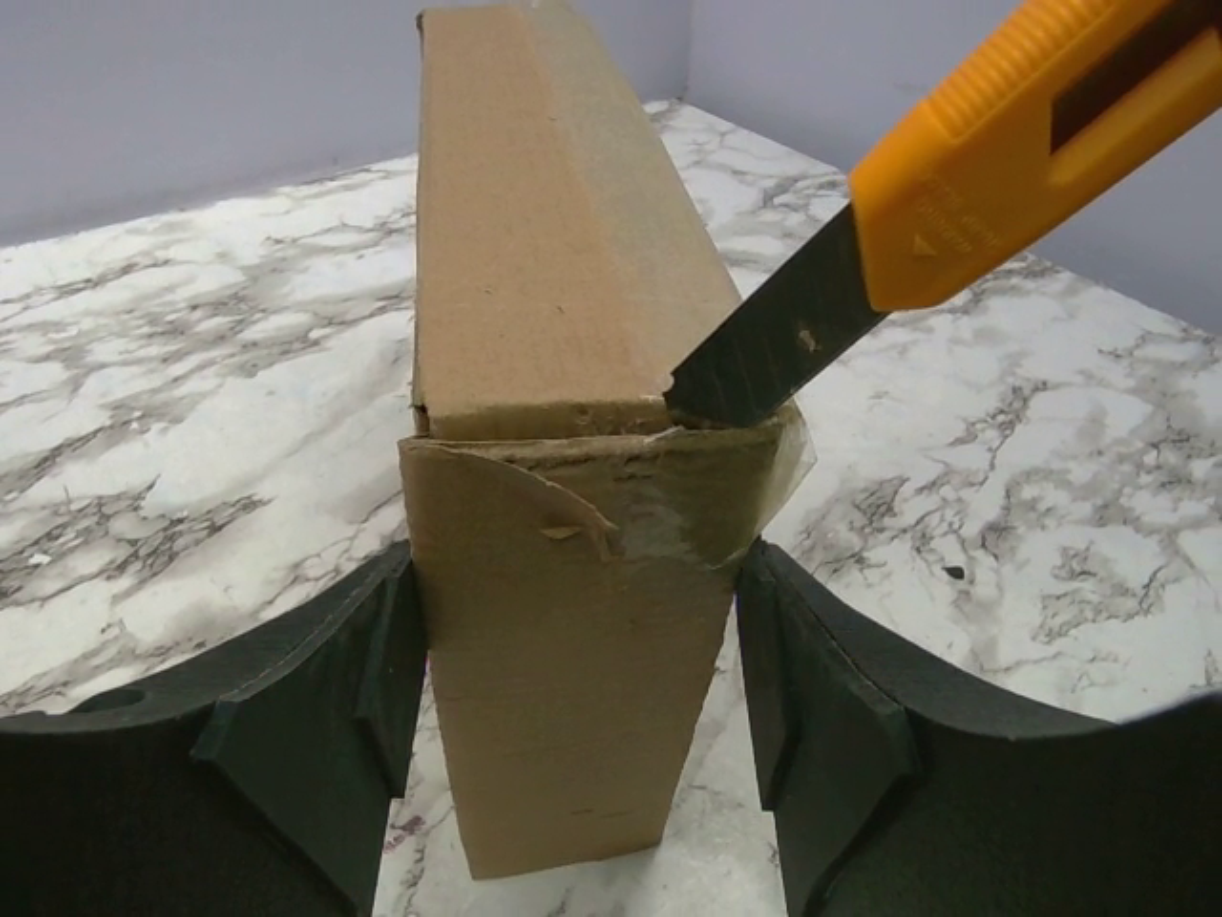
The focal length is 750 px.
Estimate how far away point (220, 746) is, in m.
0.07
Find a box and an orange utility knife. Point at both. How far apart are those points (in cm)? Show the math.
Box: pixel (583, 530), depth ≈ 12.6 cm
Orange utility knife: pixel (1079, 86), depth ≈ 7.8 cm
Gap across the image ≈ 7.4 cm
Depth gap = 12.6 − 7.8 = 4.8 cm
Total distance = √(gap across the image² + depth gap²) = √(7.4² + 4.8²) = 8.8 cm
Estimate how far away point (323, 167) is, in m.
0.61
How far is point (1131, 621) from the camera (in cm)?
32.1
